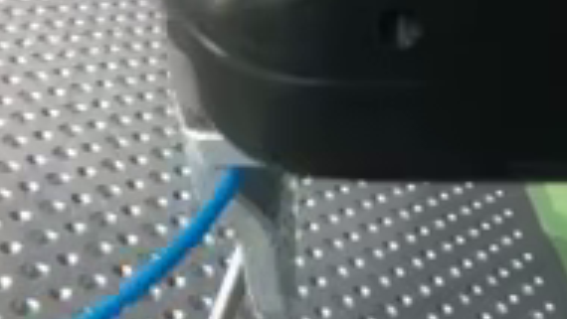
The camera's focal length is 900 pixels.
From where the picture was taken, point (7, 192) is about 36.7 cm away.
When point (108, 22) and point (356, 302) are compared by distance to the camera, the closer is point (356, 302).
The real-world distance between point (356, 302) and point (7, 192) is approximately 14.5 cm.
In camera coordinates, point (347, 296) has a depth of 37.9 cm.
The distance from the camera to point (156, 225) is 38.0 cm.
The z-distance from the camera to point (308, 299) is 36.8 cm.
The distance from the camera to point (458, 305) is 40.0 cm.
